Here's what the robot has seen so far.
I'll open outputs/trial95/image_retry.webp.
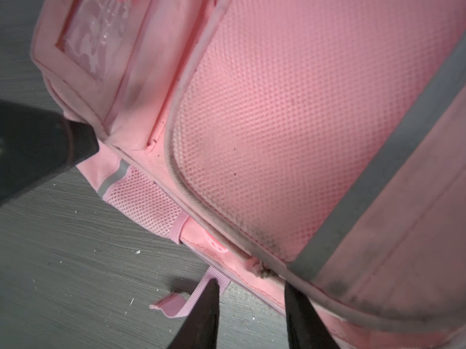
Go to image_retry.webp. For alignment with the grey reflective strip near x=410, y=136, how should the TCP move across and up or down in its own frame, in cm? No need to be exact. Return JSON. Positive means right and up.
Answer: {"right_cm": 6, "up_cm": 7}
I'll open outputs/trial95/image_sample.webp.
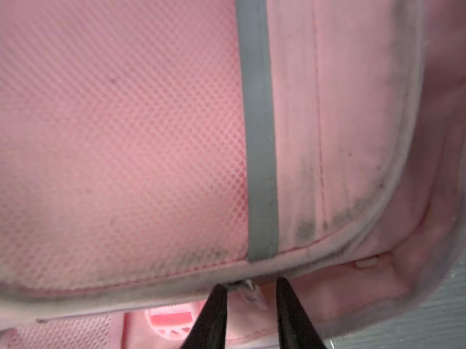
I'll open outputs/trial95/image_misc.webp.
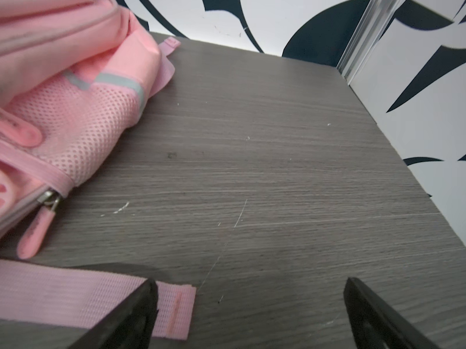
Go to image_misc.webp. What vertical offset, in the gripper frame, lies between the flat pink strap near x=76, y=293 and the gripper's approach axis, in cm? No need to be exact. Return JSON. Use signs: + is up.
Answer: {"up_cm": -2}
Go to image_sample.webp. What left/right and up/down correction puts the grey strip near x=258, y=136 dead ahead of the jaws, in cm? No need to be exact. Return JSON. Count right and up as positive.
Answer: {"right_cm": 0, "up_cm": 7}
